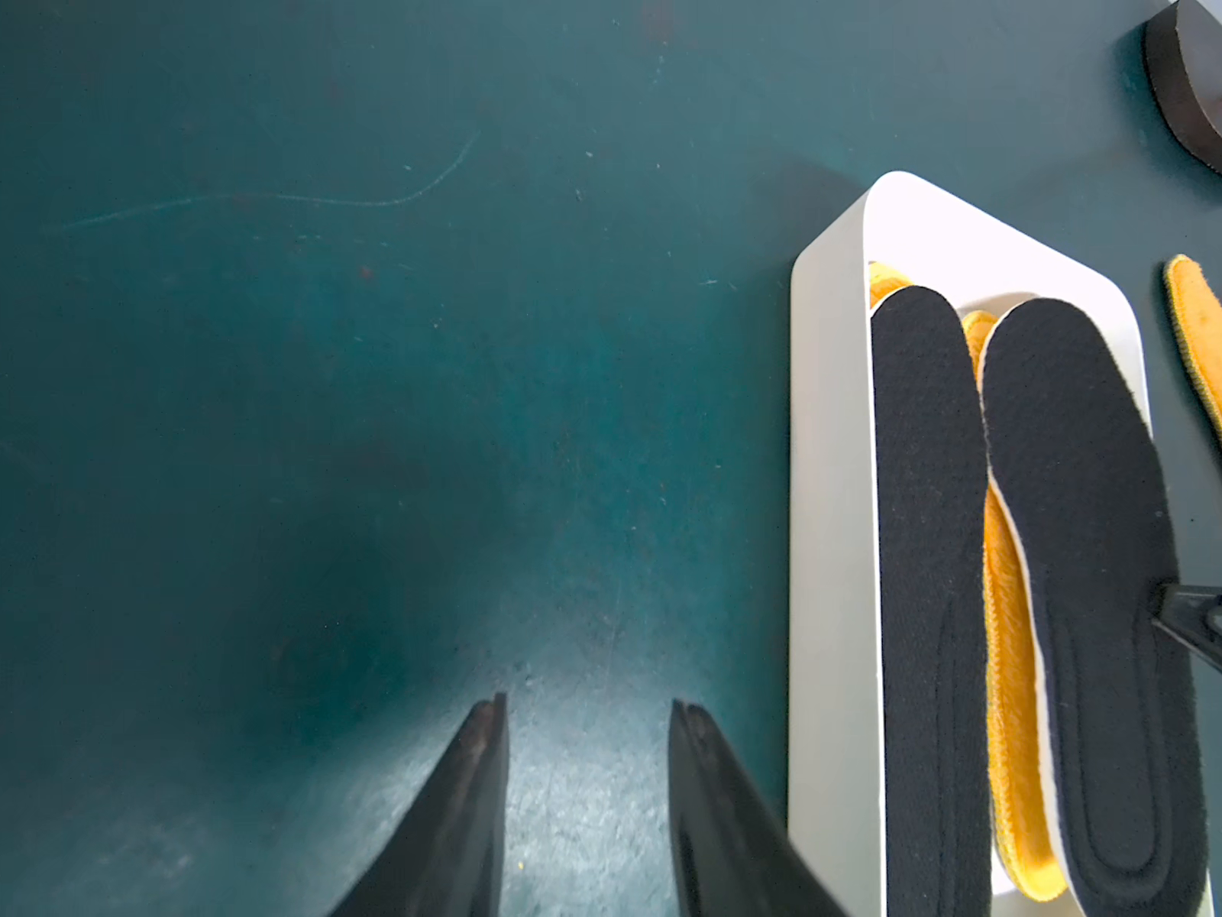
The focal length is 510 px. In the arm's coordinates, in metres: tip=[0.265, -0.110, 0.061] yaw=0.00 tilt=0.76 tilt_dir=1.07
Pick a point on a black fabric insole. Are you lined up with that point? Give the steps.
Black fabric insole: at (1076, 463)
Where the gripper would land if it went straight down: (518, 675)
Gap right in the image ≈ 0.237 m
Gap up in the image ≈ 0.065 m
Image right, in the arm's axes = (cos(yaw), sin(yaw)) = (cos(0.00), sin(0.00)) = (1.000, 0.000)
Image up, in the arm's axes = (-sin(yaw), cos(yaw)) = (0.000, 1.000)
Move = gap right × image right + gap up × image up = 0.237 × (1.000, 0.000) + 0.065 × (0.000, 1.000) = (0.237, 0.065) m
Goal = tip + move = (0.265, -0.110) + (0.237, 0.065) = (0.502, -0.045) m
Length of the move = √(0.237² + 0.065²) = 0.246 m
Lined up (within 0.02 m)? 0.246 ≥ 0.02, so no
